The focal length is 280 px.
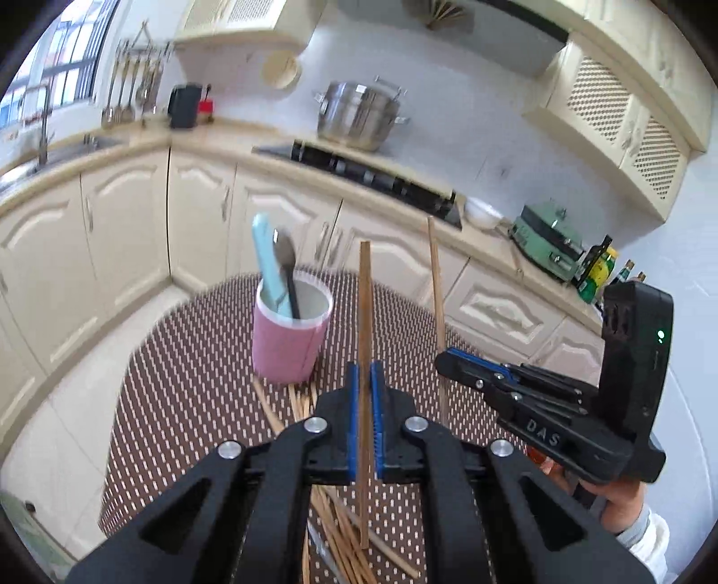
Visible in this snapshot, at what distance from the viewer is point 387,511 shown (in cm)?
22.7

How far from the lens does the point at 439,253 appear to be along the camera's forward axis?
0.765 m

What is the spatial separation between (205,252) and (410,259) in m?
0.847

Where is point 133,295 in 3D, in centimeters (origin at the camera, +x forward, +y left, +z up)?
(95.7, 105.2, 2.5)

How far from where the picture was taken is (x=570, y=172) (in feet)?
2.978

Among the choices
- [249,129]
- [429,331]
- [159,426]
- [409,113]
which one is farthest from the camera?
[249,129]

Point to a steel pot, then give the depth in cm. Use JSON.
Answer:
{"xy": [359, 111], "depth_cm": 78.7}

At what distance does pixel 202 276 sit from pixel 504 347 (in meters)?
1.281

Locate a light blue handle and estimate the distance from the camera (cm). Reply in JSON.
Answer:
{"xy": [266, 265], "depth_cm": 27.3}

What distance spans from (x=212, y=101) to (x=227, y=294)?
1590 mm

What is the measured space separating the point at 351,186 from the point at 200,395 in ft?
2.252

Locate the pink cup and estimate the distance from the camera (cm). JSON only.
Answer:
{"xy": [289, 342], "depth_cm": 26.9}

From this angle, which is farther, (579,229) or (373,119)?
(579,229)

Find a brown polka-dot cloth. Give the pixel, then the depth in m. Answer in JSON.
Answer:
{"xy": [188, 381], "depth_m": 0.267}

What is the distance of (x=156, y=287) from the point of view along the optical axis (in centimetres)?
111.2

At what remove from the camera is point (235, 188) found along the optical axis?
83.2 cm

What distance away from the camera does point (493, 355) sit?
35.10 inches

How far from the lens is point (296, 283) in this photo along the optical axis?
0.308 metres

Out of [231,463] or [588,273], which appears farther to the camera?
[588,273]

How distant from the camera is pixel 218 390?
27.7 centimetres

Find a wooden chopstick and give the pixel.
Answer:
(365,315)

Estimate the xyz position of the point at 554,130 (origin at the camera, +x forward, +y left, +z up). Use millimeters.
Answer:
(759, -789, 697)
